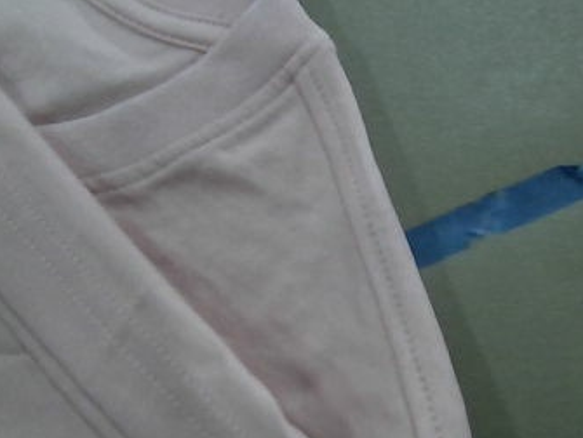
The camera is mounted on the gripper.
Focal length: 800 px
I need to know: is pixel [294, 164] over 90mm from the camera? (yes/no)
yes
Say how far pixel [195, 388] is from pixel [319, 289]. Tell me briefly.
Roughly 36mm.
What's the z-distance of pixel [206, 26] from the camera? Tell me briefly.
It's roughly 214mm from the lens.
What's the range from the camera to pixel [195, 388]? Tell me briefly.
Pixel [195, 388] sits about 180mm away.
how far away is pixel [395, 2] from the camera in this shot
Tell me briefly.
207mm from the camera.
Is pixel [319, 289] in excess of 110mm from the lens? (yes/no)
yes
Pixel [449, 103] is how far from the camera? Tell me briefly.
Its depth is about 196mm.
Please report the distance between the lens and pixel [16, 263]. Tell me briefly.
About 204mm from the camera.
